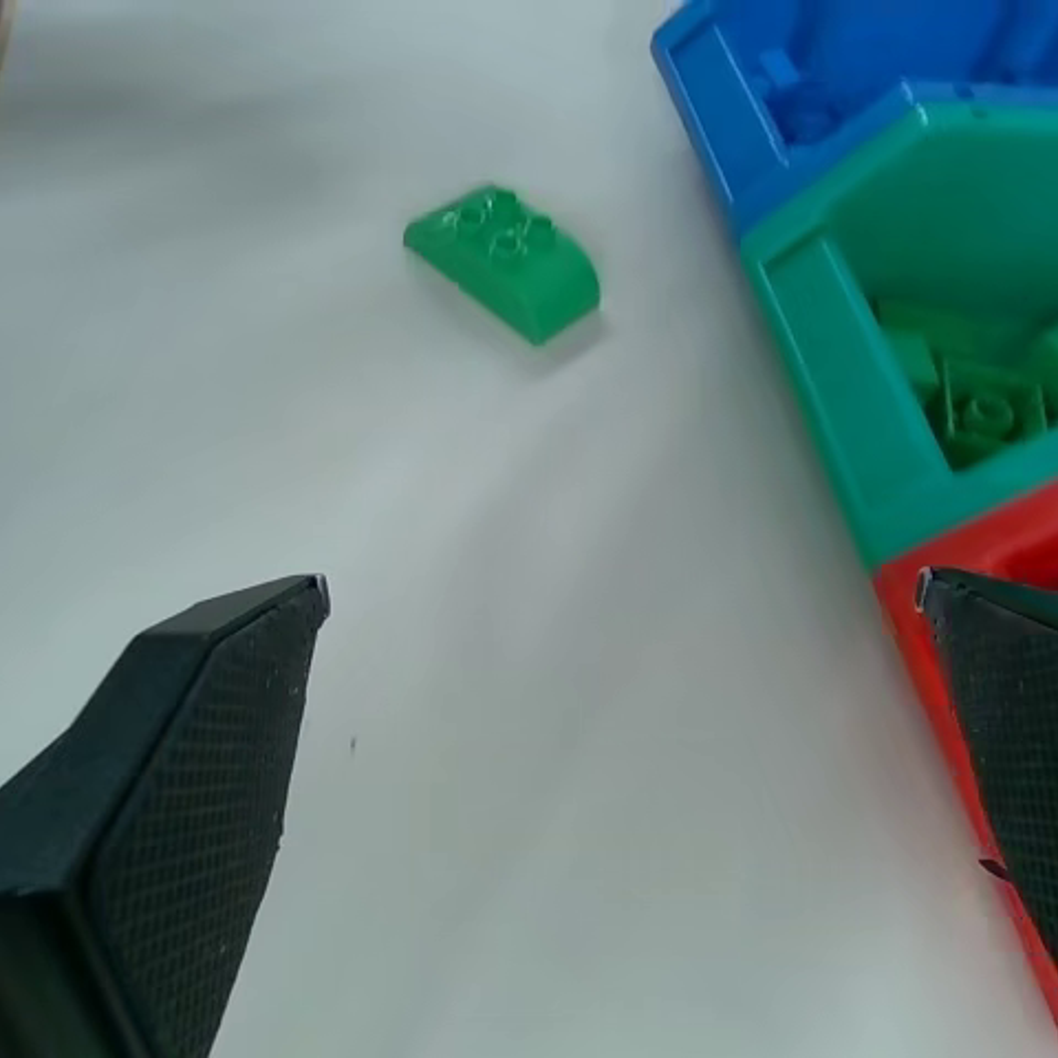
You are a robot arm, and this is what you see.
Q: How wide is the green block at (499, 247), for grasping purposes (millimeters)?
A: 35
